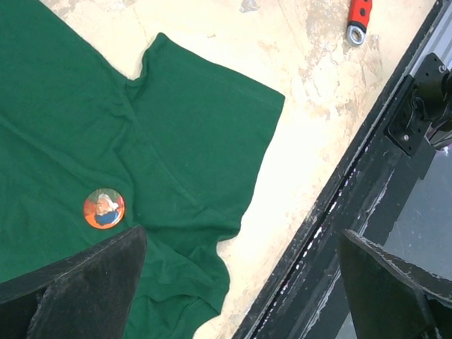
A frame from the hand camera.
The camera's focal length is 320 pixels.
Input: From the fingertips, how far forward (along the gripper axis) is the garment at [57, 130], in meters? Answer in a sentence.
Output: The along-axis distance from the fingertips to the garment at [57, 130] works out to 0.187 meters.
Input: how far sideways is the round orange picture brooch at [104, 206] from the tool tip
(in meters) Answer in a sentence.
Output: Measured left/right from the fingertips, the round orange picture brooch at [104, 206] sits 0.157 meters to the left.
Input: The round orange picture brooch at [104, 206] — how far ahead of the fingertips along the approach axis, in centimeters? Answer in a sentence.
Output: Ignoring sideways offset, the round orange picture brooch at [104, 206] is ahead of the fingertips along the gripper's pointing direction by 13.0 centimeters.
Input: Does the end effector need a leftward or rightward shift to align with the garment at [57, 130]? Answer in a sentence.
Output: Measured against the claw, the garment at [57, 130] lies left.
